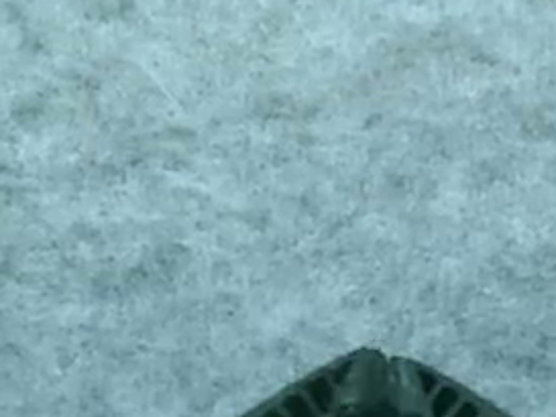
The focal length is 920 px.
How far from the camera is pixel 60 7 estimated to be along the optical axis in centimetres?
18.4

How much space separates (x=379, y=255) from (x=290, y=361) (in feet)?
0.08

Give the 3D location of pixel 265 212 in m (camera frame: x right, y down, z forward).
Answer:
(-0.002, 0.001, 0.166)

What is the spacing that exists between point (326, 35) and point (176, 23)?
28 mm

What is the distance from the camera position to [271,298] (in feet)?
0.53

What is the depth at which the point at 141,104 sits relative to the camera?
6.92 inches

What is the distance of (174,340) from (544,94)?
0.08 m

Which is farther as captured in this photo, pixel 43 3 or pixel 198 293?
pixel 43 3

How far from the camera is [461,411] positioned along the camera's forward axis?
111 millimetres

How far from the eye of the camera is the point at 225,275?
0.16 meters

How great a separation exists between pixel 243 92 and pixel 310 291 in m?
0.04

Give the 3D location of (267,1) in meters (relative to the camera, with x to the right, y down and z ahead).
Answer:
(-0.002, -0.040, 0.178)

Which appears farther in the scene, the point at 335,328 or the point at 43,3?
the point at 43,3

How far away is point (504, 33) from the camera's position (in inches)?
6.68

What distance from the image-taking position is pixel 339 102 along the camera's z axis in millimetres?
170

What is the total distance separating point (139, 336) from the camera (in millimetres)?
162

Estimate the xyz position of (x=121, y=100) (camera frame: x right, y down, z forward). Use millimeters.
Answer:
(-28, -20, 176)

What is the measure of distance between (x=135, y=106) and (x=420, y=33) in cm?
5.4

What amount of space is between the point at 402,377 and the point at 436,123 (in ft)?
0.20

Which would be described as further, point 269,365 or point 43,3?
point 43,3

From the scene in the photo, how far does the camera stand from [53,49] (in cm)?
18.2
